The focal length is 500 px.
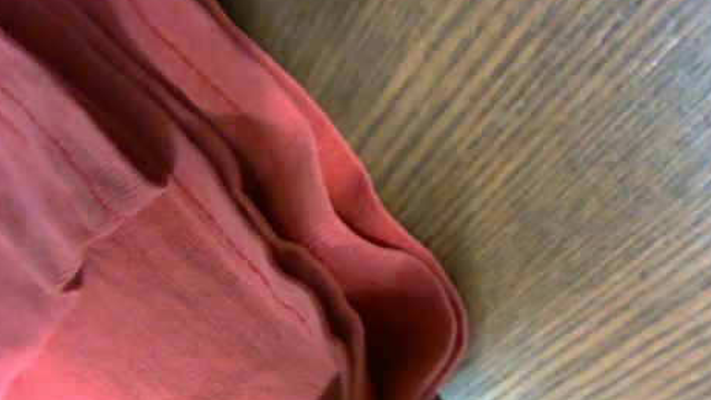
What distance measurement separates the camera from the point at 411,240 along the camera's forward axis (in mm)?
83

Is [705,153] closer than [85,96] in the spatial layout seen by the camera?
Yes

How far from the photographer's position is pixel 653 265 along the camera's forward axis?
0.240 ft

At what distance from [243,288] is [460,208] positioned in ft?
0.146

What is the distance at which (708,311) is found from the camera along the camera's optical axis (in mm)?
73

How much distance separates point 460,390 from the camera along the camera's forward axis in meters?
0.094

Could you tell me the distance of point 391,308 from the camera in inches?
3.40

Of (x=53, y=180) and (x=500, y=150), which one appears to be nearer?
(x=500, y=150)

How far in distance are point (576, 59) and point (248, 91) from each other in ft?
0.160

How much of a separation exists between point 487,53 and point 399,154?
0.020m

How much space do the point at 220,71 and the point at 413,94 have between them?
3.1 cm

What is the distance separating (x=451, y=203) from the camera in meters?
0.080

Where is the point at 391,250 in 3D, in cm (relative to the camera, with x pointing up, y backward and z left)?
(-0.8, -8.3, -0.6)

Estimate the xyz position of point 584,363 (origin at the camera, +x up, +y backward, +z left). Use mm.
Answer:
(-28, -83, -40)

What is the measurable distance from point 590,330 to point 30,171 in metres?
0.108

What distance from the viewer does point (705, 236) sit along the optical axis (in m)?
0.069

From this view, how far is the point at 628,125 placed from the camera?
67 millimetres

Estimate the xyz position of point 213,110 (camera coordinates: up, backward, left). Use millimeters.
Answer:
(15, -84, 23)

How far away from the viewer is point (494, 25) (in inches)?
2.68

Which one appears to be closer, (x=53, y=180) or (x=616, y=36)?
(x=616, y=36)

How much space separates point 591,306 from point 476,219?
2.4 cm
